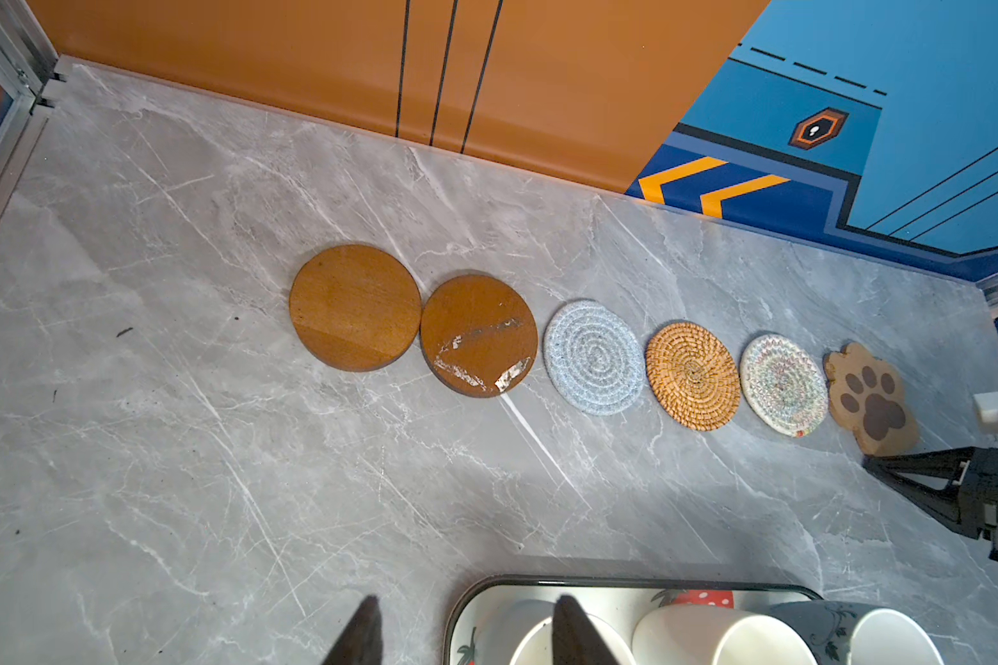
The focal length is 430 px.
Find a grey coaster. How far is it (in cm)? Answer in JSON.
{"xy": [594, 353], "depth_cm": 41.4}
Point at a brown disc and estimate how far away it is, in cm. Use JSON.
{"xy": [354, 297], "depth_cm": 37.0}
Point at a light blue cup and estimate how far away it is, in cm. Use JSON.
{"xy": [876, 654], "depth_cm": 31.0}
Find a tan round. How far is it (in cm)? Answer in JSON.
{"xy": [692, 369], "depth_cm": 43.7}
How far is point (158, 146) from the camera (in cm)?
38.2
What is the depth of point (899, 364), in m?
0.516
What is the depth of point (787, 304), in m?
0.502
